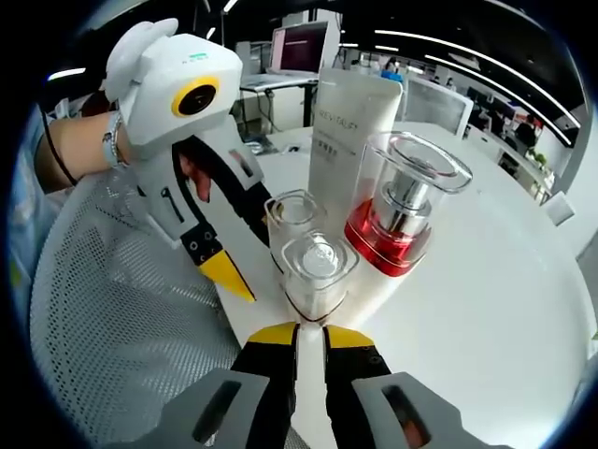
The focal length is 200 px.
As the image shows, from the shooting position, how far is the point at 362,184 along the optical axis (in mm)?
86

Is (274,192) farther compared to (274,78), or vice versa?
(274,78)

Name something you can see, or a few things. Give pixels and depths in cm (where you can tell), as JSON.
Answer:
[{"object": "white mesh basket", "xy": [103, 327]}, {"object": "white REVITALIFT tube", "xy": [344, 140], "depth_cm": 8.8}, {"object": "red-based jar", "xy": [402, 210], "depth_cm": 6.8}]

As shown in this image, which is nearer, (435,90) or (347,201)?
(347,201)

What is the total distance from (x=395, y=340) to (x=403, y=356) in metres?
0.019

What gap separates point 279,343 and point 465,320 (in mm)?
231

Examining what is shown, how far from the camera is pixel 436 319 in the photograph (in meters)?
0.176

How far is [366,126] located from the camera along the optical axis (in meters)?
0.073

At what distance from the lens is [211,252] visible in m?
0.115

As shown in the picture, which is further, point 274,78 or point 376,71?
point 376,71

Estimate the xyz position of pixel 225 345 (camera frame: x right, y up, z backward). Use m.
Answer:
(-0.081, -0.105, -0.151)

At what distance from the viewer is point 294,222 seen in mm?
96

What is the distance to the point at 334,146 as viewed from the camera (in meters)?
0.095

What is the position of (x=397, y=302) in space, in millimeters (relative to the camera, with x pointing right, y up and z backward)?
(93, -74, -190)

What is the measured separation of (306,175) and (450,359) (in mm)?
347

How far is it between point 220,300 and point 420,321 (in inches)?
8.40

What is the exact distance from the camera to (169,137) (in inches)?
3.33

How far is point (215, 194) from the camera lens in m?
0.293
